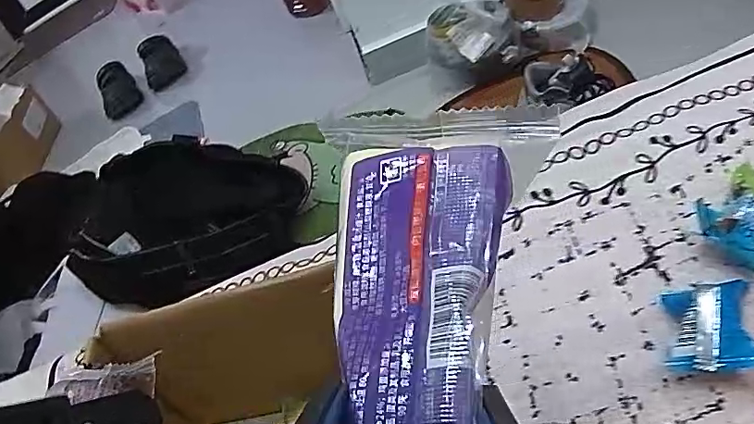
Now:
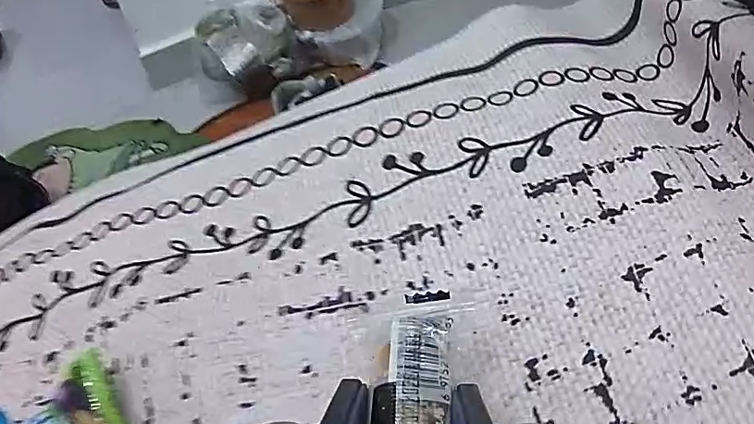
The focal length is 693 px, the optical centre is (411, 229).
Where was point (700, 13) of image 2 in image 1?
out of view
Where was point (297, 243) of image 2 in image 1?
out of view
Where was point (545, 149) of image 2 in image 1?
out of view
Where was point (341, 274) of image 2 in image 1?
out of view
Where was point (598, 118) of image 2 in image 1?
out of view
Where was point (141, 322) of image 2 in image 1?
[752, 153]
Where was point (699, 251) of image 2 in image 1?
out of view
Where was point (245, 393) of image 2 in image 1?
out of view
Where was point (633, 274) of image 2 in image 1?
out of view
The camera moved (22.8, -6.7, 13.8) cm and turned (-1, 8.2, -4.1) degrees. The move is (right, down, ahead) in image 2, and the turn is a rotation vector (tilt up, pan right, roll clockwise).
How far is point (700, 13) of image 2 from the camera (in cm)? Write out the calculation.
In image 1: out of view, so can't triangulate
Depth ≈ 22.4 cm
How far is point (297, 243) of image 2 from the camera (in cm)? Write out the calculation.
In image 1: out of view, so can't triangulate
Depth ≈ 23.1 cm
